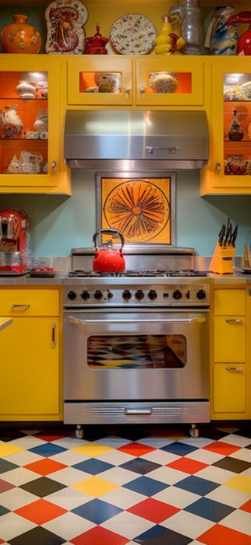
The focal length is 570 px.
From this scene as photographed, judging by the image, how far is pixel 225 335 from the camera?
3343mm

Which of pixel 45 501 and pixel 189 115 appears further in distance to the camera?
pixel 189 115

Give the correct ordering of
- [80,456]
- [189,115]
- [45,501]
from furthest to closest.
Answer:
[189,115] → [80,456] → [45,501]

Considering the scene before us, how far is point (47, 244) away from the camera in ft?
12.8

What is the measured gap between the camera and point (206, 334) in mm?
3321

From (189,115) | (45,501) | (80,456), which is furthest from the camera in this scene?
(189,115)

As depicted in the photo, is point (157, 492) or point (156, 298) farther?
point (156, 298)

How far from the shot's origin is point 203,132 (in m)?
3.53

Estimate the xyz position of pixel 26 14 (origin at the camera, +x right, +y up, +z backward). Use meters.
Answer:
(-0.67, 1.74, -3.88)

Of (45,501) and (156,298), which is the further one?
(156,298)

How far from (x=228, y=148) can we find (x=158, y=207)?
2.01 feet

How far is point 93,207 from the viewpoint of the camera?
3922mm

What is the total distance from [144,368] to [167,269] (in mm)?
831

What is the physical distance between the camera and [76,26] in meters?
3.77

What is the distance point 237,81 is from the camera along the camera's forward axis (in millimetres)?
3636

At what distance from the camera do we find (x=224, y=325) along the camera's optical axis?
11.0 feet

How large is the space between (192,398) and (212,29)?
2.40m

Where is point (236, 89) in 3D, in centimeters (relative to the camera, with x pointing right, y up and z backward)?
(70, 115, -364)

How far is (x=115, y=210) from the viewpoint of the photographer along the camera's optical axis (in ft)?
12.8

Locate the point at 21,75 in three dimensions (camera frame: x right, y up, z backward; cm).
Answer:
(-65, 123, -359)

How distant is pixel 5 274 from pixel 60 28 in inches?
64.8

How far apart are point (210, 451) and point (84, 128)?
6.63ft

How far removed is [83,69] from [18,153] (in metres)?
0.66
